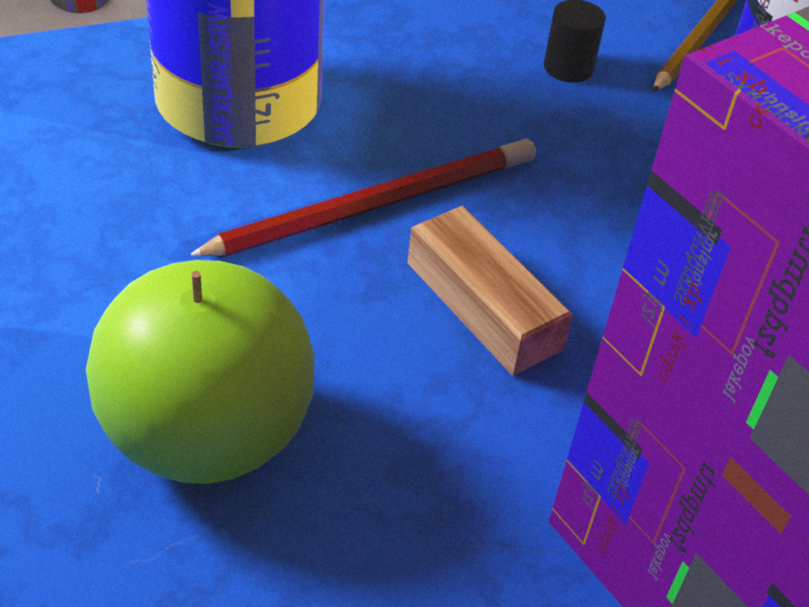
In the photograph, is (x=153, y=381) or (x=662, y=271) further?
(x=153, y=381)

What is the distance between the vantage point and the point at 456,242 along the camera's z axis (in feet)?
1.384

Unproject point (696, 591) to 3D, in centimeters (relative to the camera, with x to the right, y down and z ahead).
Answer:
(7.5, 7.4, 31.7)

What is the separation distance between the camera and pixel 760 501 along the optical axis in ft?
0.921

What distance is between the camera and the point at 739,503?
28.8 cm

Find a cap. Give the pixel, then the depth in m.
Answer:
(573,40), 0.508 m

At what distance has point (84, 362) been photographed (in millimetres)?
399

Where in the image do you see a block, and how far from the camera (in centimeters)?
(489, 289), 40.8 centimeters

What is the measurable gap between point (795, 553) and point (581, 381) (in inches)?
5.47

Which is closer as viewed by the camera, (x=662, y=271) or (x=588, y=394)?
(x=662, y=271)

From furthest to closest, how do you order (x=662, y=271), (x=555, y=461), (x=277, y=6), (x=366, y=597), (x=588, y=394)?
(x=277, y=6) > (x=555, y=461) > (x=366, y=597) > (x=588, y=394) > (x=662, y=271)

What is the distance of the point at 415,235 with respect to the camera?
0.426 metres

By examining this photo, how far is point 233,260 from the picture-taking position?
43.6 centimetres

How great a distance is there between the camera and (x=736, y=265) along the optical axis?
0.257 m

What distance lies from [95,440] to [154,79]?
16.0 centimetres

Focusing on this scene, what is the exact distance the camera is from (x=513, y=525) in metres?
0.369

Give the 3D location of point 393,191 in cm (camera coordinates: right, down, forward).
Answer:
(-0.4, -4.2, 45.6)

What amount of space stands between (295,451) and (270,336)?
55 millimetres
